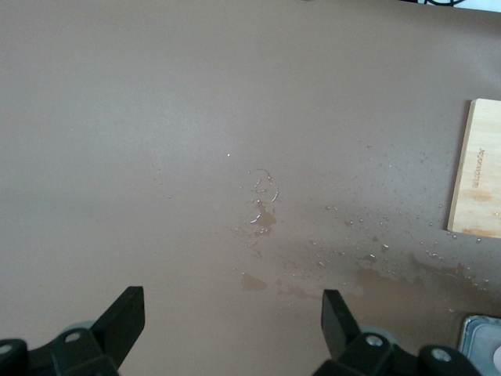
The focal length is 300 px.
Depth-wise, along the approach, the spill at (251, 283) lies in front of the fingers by 405 millimetres.
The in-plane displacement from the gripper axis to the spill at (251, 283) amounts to 7 millimetres to the right and 151 millimetres down.
